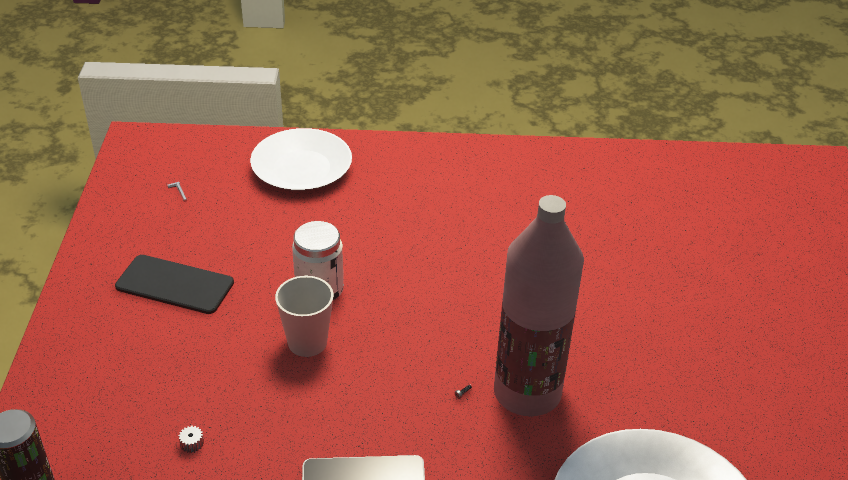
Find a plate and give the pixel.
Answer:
(301,158)

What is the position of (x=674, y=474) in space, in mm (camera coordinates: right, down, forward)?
(300, 280, 1300)

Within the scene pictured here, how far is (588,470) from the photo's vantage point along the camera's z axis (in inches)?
50.89

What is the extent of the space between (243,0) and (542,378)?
2632 millimetres

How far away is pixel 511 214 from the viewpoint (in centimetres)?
166.4

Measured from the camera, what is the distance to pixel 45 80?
3451mm

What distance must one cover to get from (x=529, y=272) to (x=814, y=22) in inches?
118.87

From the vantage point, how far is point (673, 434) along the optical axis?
1.325 meters

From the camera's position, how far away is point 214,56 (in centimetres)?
358.0

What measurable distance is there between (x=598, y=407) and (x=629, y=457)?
0.296 ft

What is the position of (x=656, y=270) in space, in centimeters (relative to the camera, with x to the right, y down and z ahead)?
(33.7, 4.4, 157.7)

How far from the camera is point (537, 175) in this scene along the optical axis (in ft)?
5.701

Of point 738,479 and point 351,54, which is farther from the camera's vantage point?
point 351,54

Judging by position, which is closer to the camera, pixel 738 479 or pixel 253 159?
pixel 738 479

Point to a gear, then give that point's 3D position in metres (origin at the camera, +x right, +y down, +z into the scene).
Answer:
(191, 439), at (-0.280, 0.240, 1.309)

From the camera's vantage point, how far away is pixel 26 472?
1188 millimetres

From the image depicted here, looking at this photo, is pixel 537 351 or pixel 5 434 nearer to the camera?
pixel 5 434

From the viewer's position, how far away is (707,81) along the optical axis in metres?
3.539

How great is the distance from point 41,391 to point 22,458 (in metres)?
0.219
